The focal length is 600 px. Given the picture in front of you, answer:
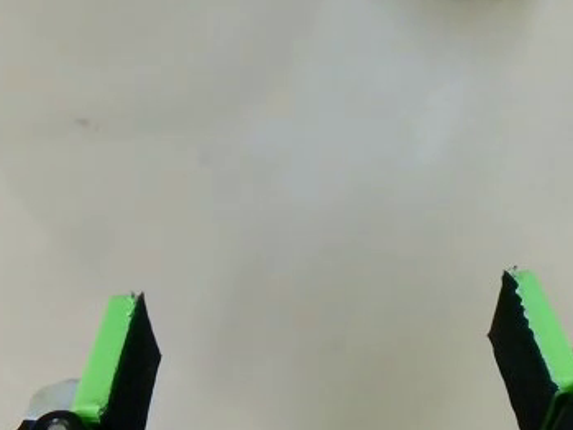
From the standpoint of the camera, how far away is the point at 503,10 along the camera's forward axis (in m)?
0.358

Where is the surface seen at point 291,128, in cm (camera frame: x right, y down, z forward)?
(0.3, -5.6, 38.3)

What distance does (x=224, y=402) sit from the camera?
1.323ft

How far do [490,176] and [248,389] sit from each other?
0.216 metres

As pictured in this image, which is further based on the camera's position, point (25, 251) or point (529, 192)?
point (25, 251)

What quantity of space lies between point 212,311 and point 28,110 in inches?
7.78

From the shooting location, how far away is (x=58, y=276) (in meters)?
0.413

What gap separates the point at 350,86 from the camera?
14.79 inches

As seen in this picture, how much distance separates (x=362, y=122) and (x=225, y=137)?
0.295 ft

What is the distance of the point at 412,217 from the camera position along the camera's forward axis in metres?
0.377

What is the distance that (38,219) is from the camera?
0.411m

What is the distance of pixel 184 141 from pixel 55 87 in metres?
0.108

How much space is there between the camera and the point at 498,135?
14.40 inches

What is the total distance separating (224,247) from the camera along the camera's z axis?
39.5 centimetres

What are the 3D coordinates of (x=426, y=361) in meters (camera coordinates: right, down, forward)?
(0.092, 0.099, 0.383)

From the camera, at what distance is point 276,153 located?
385 mm

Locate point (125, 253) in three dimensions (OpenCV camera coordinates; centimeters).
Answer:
(-11.1, 2.8, 40.4)

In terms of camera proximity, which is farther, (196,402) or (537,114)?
(196,402)

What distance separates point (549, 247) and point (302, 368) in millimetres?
182

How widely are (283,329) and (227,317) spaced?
3.8 centimetres

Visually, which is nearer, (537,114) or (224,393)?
(537,114)
